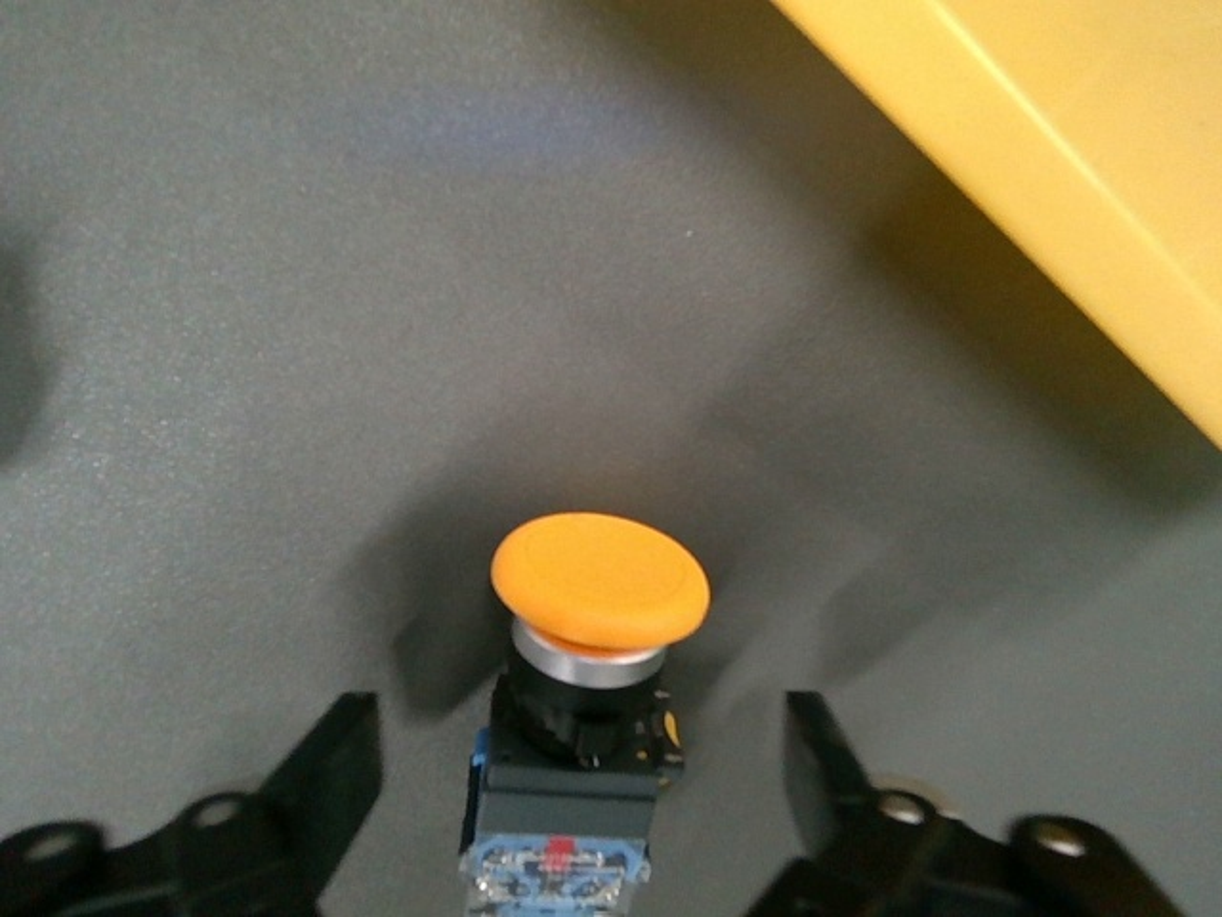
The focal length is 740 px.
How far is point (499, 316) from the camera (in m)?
0.14
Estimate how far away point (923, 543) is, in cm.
16.3
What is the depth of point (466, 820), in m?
0.15
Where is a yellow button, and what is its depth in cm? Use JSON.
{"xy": [596, 581], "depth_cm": 13.1}
